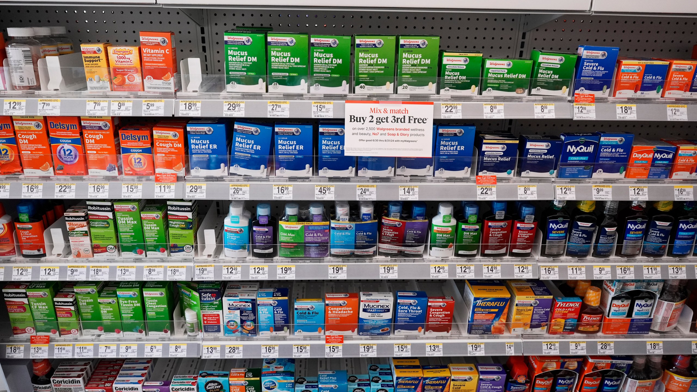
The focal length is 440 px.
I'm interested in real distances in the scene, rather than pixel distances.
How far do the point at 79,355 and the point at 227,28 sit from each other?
192 centimetres

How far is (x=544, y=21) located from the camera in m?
2.17

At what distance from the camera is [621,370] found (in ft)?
8.31

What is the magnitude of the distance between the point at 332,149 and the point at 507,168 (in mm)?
879

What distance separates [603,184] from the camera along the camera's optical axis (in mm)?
2205

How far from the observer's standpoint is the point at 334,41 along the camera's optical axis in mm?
1960

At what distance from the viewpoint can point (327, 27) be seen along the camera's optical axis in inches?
94.2

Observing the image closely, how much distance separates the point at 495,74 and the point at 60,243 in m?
2.34

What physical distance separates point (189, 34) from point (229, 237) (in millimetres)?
1135

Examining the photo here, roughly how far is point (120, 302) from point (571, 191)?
241 cm

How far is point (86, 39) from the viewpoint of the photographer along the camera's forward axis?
2.38 m

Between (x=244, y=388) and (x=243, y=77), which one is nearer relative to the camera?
(x=243, y=77)

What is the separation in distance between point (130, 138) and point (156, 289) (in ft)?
2.61

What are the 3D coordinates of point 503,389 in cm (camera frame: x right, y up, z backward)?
(88, -111, -249)

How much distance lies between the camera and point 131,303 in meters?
2.32

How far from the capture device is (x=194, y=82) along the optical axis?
79.9 inches

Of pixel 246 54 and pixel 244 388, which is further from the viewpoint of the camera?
pixel 244 388

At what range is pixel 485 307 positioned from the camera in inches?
93.7

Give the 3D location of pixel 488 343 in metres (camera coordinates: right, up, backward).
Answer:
(0.77, -0.81, -2.40)

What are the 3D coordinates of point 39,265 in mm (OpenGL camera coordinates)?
(-1564, -354, -2215)
